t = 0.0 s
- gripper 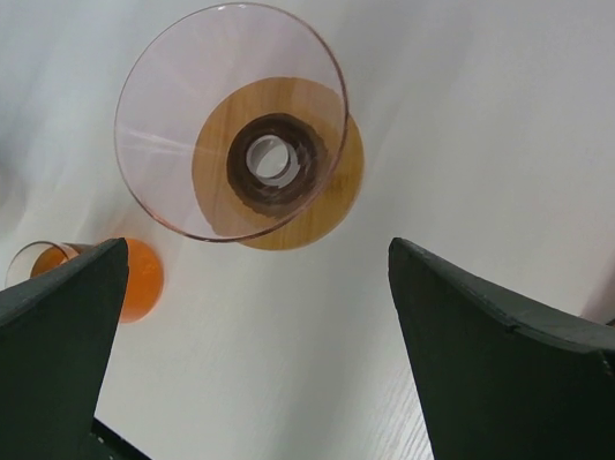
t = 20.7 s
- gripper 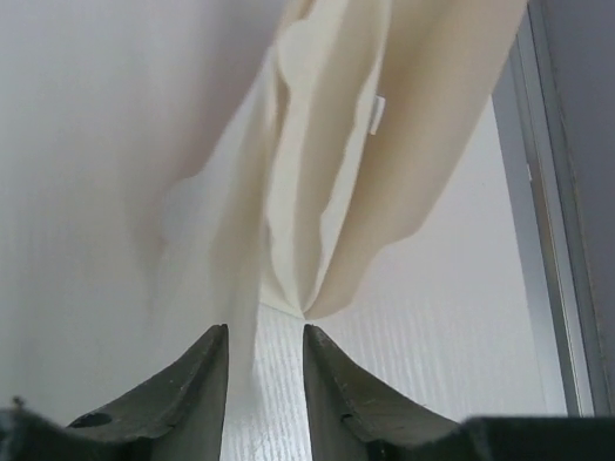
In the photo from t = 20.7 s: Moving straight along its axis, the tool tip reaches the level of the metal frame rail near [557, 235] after 11.8 centimeters.
